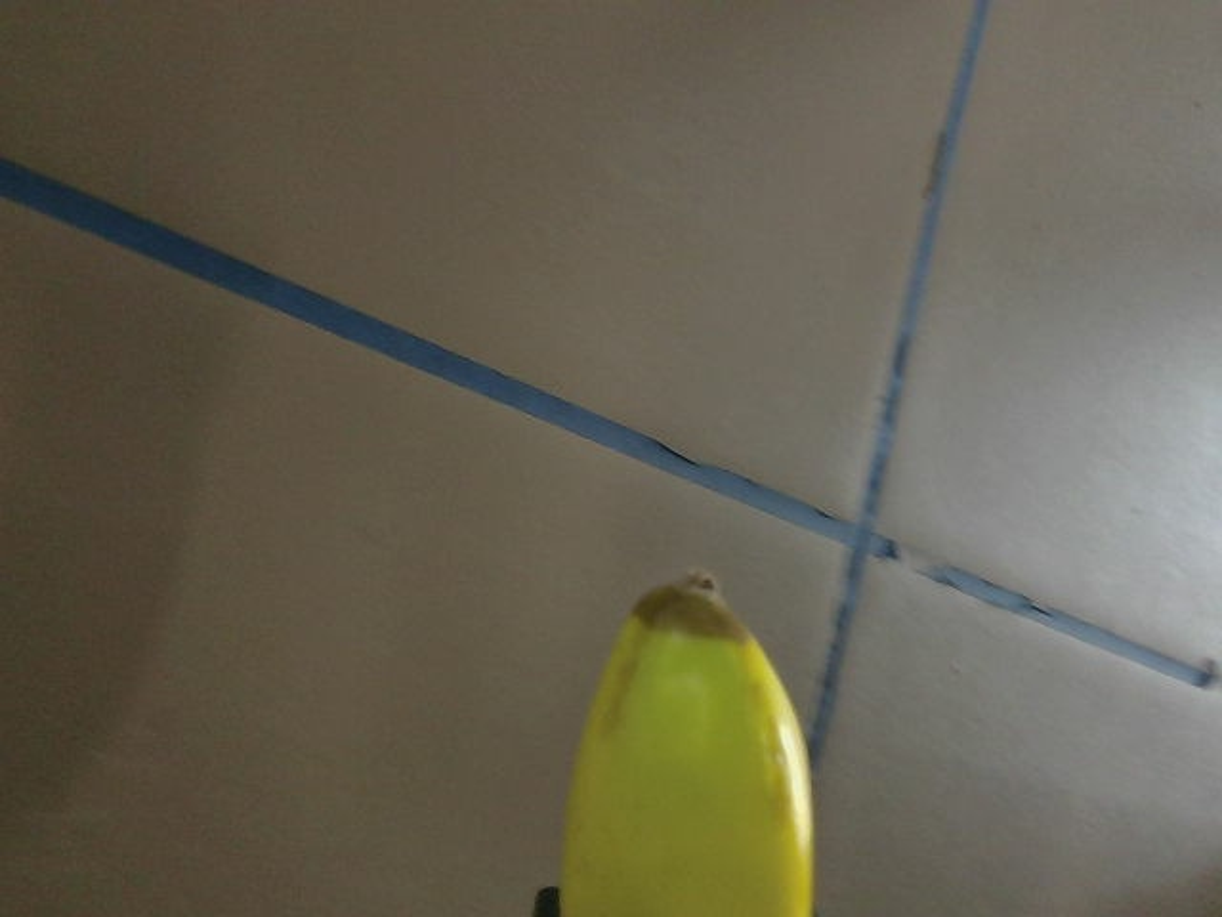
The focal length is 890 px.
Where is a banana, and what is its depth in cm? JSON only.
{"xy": [690, 822], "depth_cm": 12.2}
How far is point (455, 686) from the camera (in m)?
0.311
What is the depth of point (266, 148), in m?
0.275
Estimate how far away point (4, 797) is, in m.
0.248
